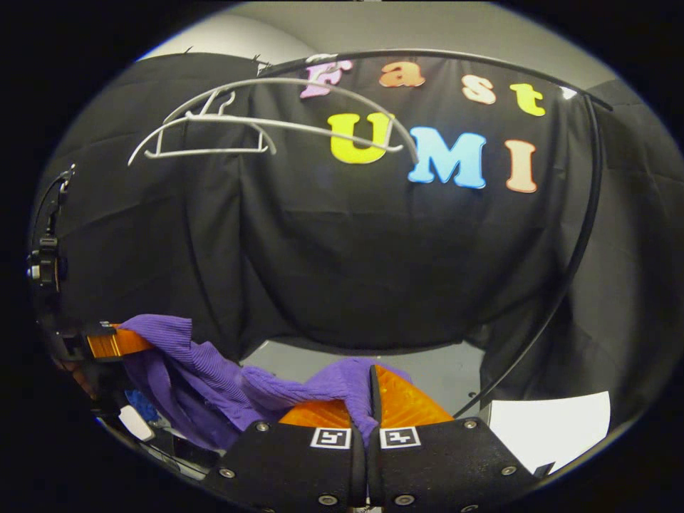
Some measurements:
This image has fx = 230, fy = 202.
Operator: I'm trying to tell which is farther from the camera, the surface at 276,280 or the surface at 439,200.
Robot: The surface at 276,280.
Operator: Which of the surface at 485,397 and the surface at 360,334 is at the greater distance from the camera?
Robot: The surface at 360,334.
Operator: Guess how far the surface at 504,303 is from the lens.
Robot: Approx. 106.4cm.
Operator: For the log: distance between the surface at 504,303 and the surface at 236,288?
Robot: Approx. 153.3cm.
